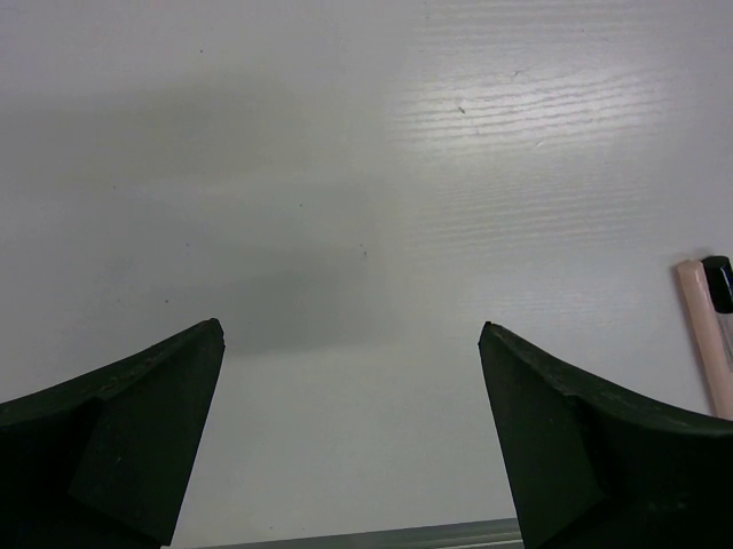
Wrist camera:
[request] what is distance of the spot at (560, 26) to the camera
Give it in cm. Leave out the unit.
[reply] 22.6
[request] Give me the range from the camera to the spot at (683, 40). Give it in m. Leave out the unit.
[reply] 0.231
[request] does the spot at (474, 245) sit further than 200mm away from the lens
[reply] Yes
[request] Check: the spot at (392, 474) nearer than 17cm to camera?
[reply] No
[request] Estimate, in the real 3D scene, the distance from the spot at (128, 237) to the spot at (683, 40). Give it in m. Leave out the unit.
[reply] 0.315
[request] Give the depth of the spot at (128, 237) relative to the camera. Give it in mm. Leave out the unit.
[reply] 250
